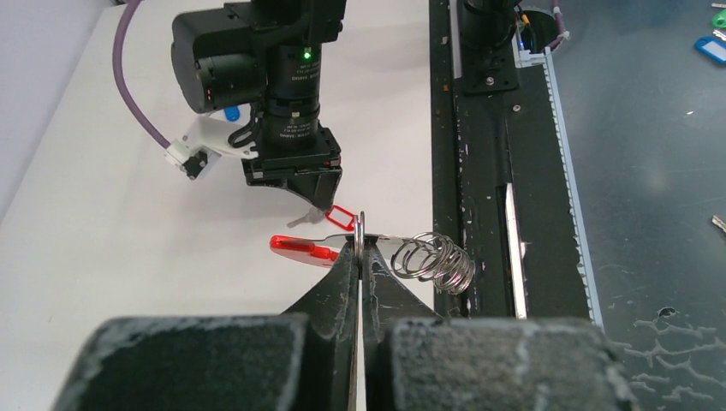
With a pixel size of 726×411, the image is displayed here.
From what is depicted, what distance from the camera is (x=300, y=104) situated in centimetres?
32.6

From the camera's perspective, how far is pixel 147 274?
0.501 metres

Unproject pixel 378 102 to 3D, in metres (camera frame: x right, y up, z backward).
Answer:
(0.020, 0.151, -0.532)

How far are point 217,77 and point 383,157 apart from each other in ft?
0.871

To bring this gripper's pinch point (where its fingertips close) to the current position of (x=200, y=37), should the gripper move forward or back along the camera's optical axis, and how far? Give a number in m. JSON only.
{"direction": "forward", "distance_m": 0.096}

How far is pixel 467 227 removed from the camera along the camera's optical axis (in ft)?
1.398

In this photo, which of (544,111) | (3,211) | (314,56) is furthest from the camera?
(3,211)

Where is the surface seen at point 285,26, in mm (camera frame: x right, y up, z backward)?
(-59, 134, -272)

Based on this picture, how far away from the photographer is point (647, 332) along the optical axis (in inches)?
13.61

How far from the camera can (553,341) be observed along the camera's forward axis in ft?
0.107

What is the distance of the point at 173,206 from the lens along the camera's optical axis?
53.8cm

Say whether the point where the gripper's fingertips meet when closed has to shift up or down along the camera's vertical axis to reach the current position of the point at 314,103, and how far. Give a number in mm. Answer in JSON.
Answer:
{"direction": "up", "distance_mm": 112}

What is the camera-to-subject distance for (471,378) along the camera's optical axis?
0.031 metres

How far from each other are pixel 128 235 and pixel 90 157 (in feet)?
0.636

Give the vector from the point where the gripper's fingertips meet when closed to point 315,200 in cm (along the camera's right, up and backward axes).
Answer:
(-5.6, 2.5, -27.5)

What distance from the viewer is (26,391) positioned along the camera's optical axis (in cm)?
46.9

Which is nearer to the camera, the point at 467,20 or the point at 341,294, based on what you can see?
the point at 341,294

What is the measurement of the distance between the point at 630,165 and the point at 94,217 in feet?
2.414

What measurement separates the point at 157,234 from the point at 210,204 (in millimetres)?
88

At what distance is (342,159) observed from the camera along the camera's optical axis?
505 millimetres

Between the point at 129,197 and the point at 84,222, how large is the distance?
0.266 ft

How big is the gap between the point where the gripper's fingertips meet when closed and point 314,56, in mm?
211

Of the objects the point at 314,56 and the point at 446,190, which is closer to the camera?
the point at 314,56

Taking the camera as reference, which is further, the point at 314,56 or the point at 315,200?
the point at 315,200

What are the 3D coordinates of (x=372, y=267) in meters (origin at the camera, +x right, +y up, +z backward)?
(0.002, -0.019, -0.113)

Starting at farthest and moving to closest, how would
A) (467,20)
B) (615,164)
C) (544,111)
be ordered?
(467,20) → (544,111) → (615,164)

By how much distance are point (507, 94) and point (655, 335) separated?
0.315m
